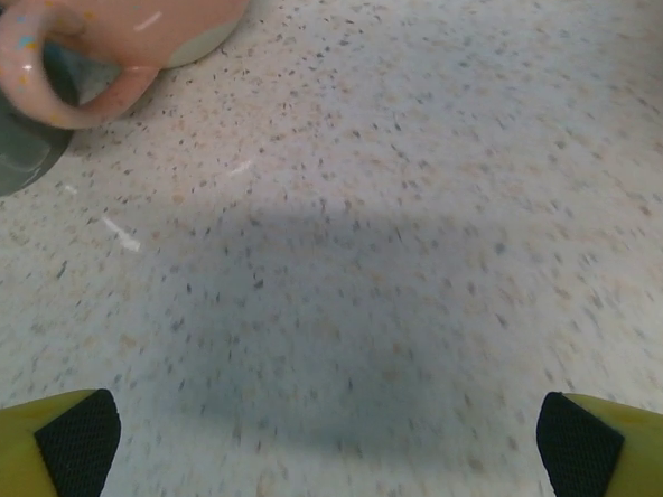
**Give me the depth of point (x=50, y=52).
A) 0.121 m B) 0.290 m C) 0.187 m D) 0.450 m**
C

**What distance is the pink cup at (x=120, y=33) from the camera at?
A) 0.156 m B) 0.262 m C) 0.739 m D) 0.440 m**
A

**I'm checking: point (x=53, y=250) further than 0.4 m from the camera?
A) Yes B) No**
B

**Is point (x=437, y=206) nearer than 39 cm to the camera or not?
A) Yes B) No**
A

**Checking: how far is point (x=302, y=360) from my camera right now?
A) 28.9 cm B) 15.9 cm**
B

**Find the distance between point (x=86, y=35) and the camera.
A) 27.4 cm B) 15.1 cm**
B

